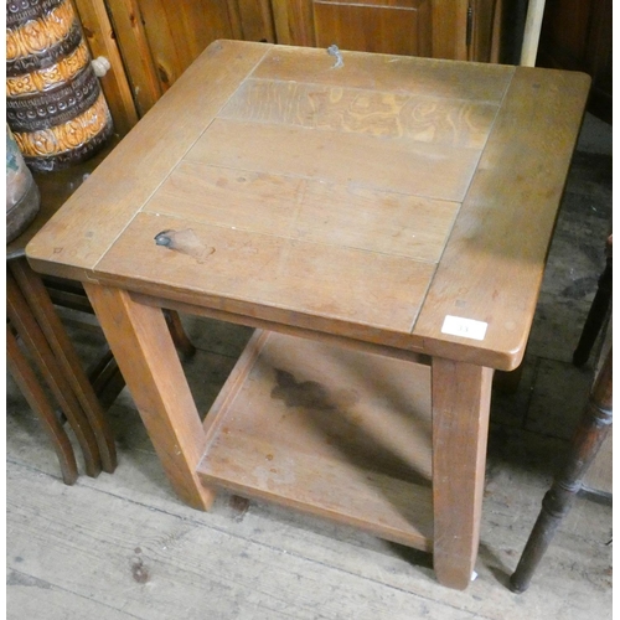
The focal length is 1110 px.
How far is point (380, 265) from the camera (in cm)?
131.9
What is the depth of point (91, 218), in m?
1.435
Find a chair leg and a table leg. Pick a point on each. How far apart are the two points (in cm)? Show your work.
Chair leg: pixel (569, 476), depth ≈ 144.5 cm
Table leg: pixel (459, 465), depth ≈ 142.4 cm
Offset across the image ≈ 14.7 cm
Depth offset = 144.5 - 142.4 = 2.1 cm
Total distance = √(offset across the image² + depth offset²) = √(14.7² + 2.1²) = 14.8 cm
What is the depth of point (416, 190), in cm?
141.3
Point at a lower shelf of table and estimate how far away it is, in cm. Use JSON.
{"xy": [326, 435], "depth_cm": 172.4}
